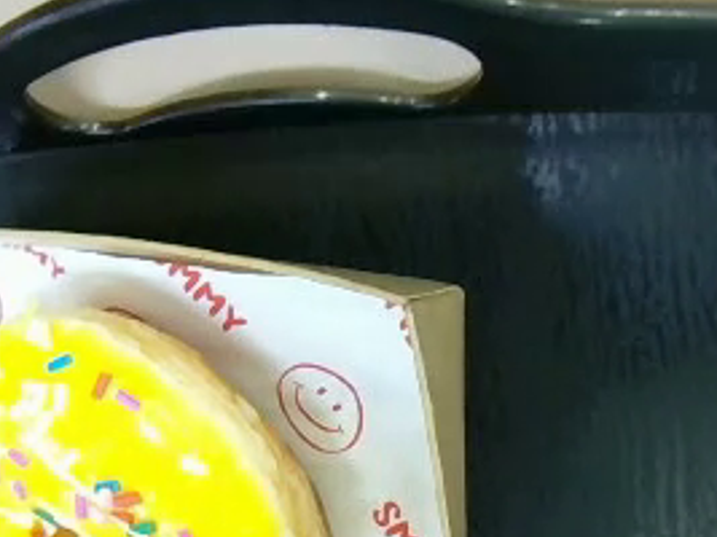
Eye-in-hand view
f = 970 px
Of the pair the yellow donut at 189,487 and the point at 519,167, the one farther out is the point at 519,167.
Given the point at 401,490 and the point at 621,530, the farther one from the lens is the point at 621,530.
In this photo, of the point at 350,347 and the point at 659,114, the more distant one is the point at 659,114.
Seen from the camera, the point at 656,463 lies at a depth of 18.7 cm.
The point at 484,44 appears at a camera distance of 15.3 cm.
